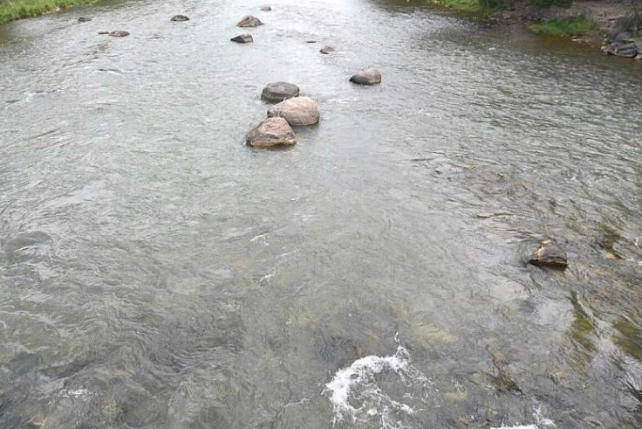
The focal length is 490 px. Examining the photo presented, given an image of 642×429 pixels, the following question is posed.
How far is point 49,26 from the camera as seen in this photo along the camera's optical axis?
131ft

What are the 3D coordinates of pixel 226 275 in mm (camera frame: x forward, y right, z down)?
(11212, -2174, 1386)

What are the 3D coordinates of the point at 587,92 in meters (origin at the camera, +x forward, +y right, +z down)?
(25.01, 12.97, -6.01)

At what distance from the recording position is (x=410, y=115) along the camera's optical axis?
71.4ft

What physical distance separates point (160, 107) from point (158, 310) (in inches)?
567

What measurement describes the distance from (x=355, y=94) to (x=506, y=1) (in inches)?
1252

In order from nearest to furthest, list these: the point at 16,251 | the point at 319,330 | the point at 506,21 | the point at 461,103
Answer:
the point at 319,330 → the point at 16,251 → the point at 461,103 → the point at 506,21

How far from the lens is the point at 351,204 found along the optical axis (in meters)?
14.5

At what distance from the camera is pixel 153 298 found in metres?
10.4

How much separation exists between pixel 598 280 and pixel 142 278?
10163mm

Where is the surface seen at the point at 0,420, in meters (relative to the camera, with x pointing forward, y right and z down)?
(7.54, -5.03, 3.23)

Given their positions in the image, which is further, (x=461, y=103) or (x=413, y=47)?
(x=413, y=47)

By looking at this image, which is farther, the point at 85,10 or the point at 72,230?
the point at 85,10

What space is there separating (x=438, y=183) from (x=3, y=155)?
14.9 meters

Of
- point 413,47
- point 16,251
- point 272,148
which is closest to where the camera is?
point 16,251

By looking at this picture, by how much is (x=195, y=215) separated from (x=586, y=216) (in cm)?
1074

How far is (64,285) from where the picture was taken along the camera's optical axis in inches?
419

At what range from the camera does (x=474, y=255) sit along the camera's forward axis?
12331 millimetres

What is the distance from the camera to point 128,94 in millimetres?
23592

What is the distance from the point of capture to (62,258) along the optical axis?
37.8ft

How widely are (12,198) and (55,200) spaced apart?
1.26 meters

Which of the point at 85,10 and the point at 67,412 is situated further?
the point at 85,10

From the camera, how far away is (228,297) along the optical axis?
1055cm
